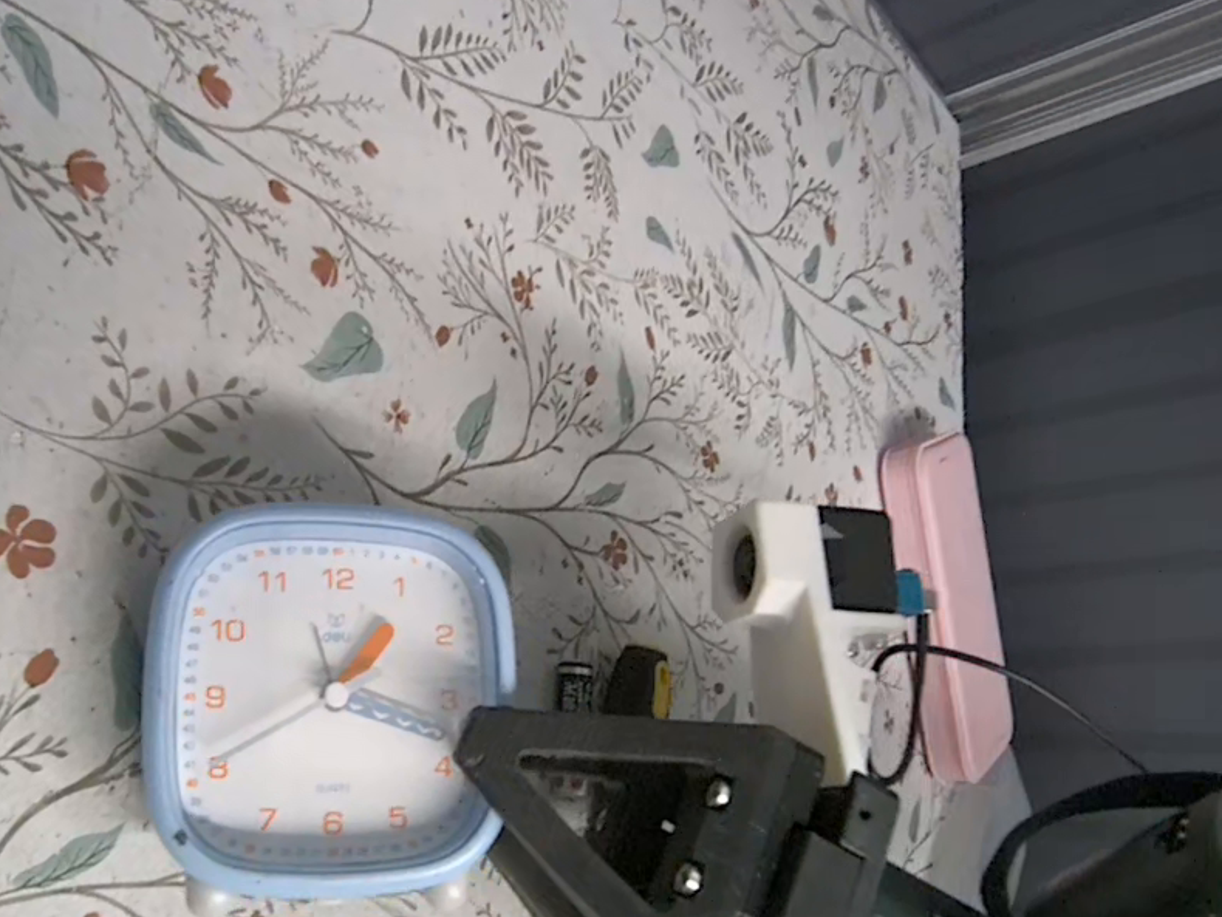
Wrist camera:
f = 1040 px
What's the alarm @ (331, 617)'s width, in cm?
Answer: 9
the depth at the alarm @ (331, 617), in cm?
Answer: 25
